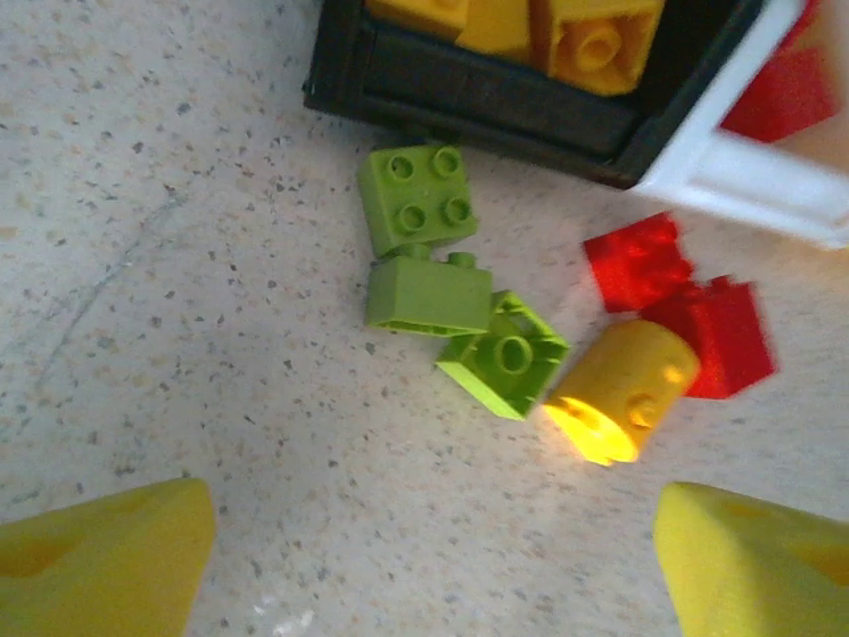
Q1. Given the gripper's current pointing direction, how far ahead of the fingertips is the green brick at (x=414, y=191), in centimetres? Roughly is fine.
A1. I'd say 10 centimetres.

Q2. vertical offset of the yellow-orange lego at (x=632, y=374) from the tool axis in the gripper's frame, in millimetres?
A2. Move 29 millimetres down.

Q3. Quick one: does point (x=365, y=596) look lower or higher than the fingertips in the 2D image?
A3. In the 2D image, point (x=365, y=596) appears lower than the fingertips.

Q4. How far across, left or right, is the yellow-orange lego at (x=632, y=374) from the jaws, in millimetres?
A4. About 71 millimetres right, I think.

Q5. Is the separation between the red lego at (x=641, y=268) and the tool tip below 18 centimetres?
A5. yep

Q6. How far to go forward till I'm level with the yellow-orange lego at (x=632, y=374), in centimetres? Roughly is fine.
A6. Roughly 9 centimetres.

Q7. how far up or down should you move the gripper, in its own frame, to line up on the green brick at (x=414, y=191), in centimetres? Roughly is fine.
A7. The gripper should go 3 centimetres up.

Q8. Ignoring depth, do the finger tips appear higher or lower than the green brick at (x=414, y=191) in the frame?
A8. In the frame, the finger tips appear lower than the green brick at (x=414, y=191).

